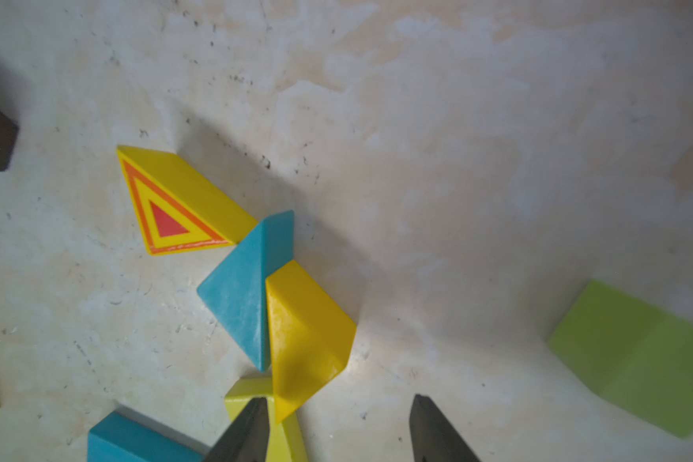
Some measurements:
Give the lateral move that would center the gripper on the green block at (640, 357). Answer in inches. Right by 3.4 inches
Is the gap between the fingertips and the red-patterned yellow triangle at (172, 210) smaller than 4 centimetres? No
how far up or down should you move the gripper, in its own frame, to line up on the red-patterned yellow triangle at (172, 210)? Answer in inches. Up by 2.2 inches
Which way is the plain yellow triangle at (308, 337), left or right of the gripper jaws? Left
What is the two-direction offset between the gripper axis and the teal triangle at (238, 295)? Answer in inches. Left by 1.6 inches, then up by 1.1 inches
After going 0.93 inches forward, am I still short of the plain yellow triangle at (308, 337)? No
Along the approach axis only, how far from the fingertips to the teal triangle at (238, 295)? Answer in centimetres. 2.0 centimetres
